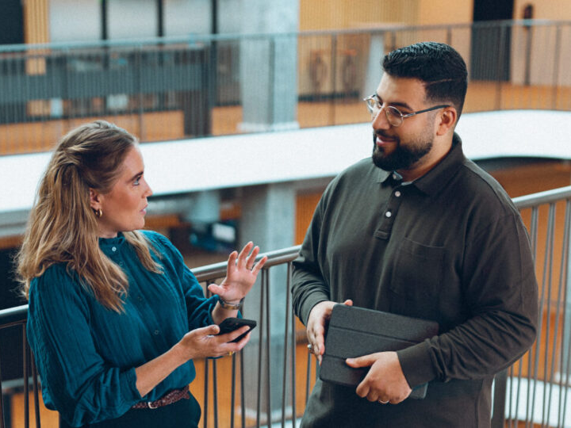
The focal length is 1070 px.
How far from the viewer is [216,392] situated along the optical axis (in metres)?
2.77

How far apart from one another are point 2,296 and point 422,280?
45.1 ft

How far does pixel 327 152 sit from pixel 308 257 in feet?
33.6

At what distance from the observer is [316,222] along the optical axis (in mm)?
2567

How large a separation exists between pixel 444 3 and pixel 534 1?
5.13 feet

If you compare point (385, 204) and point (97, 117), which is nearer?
point (385, 204)

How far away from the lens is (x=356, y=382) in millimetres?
2256

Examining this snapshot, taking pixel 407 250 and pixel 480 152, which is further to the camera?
pixel 480 152

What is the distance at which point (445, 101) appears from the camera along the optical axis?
2.23 metres

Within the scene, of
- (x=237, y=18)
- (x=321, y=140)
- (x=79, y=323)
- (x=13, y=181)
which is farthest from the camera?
(x=237, y=18)

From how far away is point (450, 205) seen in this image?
7.35 ft

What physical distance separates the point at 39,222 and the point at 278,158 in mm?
10437

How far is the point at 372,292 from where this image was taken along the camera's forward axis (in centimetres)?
239

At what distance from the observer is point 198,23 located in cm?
1723

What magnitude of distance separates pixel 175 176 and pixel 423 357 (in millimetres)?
9492

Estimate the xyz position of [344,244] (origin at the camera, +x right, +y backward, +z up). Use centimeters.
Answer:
(13, -241, -7)

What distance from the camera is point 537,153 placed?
1439 cm

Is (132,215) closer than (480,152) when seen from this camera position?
Yes

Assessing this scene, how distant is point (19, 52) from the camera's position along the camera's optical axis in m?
14.9

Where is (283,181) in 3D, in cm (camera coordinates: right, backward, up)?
(-3, -1288, 38)

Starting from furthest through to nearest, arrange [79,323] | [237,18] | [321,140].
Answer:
[237,18] > [321,140] > [79,323]

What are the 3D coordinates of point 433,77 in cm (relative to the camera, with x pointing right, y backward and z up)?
(29, -218, 27)

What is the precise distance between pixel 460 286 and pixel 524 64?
710 inches
